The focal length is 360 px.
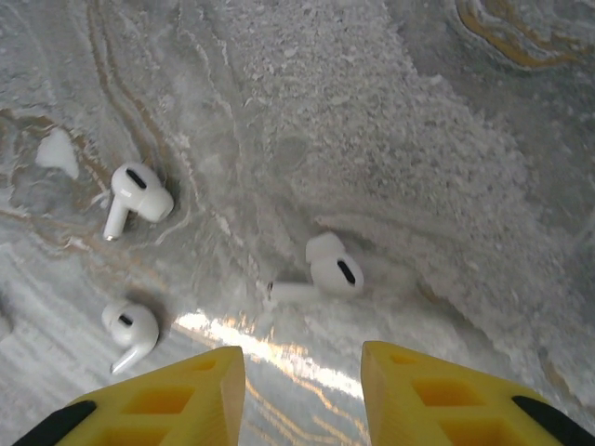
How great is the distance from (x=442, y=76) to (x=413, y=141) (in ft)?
0.068

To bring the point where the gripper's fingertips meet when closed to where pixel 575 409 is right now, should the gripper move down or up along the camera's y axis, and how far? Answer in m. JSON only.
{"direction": "down", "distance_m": 0.022}

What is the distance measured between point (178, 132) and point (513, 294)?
124 millimetres

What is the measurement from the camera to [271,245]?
0.128 metres

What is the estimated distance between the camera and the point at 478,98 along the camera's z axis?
107 mm

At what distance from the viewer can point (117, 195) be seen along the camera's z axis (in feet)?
0.410

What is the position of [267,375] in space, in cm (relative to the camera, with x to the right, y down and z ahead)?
(-1.2, 5.7, 13.5)

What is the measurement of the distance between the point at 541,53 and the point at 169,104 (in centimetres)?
11.9

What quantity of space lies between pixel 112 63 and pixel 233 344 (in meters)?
0.115

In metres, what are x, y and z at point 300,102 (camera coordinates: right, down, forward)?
(0.001, -0.040, 0.120)

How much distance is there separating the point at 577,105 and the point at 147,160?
14.0cm

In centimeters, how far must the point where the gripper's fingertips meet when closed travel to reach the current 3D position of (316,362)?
3.9

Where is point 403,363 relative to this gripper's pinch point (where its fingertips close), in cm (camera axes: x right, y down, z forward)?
(2.1, -0.5, -1.6)

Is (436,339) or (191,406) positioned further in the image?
(436,339)

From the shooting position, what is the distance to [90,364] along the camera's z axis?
0.507 ft

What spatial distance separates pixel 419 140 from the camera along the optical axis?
11.2 centimetres

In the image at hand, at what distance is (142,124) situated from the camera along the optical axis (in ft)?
0.442

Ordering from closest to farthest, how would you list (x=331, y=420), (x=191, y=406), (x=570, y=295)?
(x=191, y=406) → (x=570, y=295) → (x=331, y=420)

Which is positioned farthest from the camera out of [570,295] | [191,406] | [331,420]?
[331,420]

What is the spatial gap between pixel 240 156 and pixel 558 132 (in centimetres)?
9.8

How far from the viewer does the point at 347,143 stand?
118 mm

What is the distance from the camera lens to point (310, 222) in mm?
124

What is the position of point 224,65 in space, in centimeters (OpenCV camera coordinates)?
(-2.6, -5.4, 12.5)

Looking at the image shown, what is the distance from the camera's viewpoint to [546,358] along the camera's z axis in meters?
0.111

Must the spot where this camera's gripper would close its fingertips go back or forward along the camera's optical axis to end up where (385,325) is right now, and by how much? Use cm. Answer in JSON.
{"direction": "forward", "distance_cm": 2.8}

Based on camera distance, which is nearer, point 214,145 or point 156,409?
point 156,409

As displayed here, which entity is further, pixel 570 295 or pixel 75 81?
pixel 75 81
